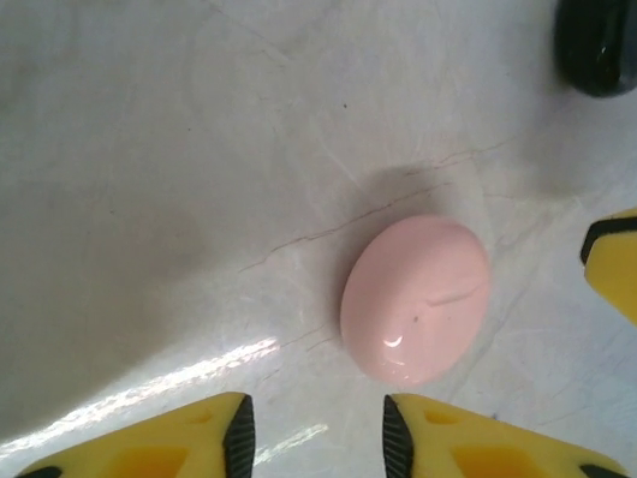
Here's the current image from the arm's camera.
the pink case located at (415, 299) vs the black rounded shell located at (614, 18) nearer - The pink case.
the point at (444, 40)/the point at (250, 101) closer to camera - The point at (250, 101).
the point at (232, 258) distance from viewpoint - 10.6 cm.
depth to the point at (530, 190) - 17.6 cm.
